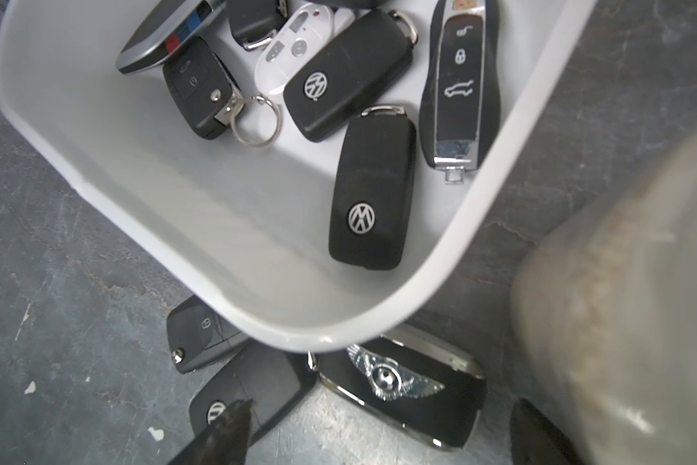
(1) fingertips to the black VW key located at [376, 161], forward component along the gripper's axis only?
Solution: Close to 6.5 cm.
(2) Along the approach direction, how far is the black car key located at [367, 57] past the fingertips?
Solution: Something like 9.7 cm.
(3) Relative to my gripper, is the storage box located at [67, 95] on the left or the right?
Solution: Left, judging by the image.
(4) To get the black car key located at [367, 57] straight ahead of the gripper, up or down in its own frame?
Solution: Move up.
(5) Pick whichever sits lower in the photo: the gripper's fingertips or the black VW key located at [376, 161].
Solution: In the photo, the gripper's fingertips appear lower than the black VW key located at [376, 161].
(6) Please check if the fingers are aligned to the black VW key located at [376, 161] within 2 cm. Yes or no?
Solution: no
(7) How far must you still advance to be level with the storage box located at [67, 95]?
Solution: 11.1 cm in the pointing direction.
